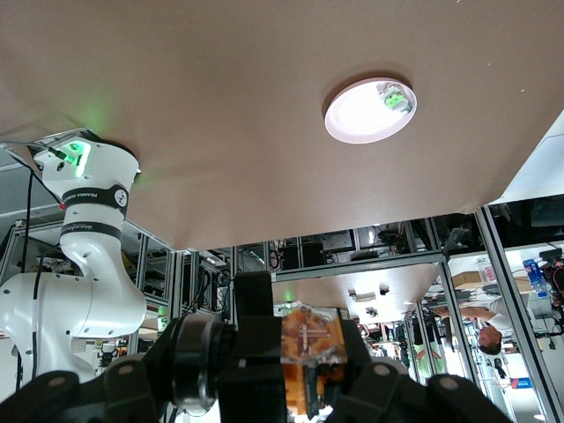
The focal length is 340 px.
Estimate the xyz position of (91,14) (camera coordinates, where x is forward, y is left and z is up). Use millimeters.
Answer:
(482, 275, 286)

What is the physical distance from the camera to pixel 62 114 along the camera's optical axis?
2.132ft

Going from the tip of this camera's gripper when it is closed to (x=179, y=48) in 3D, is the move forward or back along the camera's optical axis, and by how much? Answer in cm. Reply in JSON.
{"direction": "forward", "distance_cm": 37.8}

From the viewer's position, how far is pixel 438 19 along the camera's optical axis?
52.9cm

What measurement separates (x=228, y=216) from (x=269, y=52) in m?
0.635

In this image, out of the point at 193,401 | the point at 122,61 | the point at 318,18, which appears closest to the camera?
the point at 193,401

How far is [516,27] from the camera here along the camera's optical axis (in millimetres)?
552

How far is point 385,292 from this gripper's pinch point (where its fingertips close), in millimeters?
2521

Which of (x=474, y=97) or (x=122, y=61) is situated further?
(x=474, y=97)

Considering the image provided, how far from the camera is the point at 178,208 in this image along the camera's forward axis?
1.036m

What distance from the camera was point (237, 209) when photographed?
107.1 centimetres

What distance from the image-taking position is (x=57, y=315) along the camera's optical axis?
1.788 ft

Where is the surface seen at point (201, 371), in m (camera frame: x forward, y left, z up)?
(0.119, 0.029, -0.054)

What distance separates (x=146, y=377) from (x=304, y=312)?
6.3cm

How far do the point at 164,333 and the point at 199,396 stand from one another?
0.031 metres

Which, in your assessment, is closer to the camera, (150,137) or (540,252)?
(150,137)

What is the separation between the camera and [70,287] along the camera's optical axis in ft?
1.907

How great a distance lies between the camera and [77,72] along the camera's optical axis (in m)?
0.568

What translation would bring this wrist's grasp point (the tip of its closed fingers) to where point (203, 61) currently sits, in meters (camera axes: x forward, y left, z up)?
(0.402, 0.126, 0.319)

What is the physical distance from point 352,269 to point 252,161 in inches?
53.38

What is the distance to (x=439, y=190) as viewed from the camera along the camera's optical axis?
1054 millimetres

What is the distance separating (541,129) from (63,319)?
1.074 metres

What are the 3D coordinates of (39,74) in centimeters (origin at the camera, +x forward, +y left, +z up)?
(56.6, 41.0, 23.5)

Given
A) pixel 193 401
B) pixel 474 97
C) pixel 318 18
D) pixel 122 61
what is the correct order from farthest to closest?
pixel 474 97 > pixel 122 61 > pixel 318 18 > pixel 193 401

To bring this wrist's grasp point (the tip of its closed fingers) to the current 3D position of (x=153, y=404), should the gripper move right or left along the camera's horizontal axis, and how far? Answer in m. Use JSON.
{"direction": "left", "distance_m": 0.024}

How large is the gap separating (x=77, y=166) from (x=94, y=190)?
0.215ft

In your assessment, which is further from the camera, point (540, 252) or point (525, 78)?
point (540, 252)
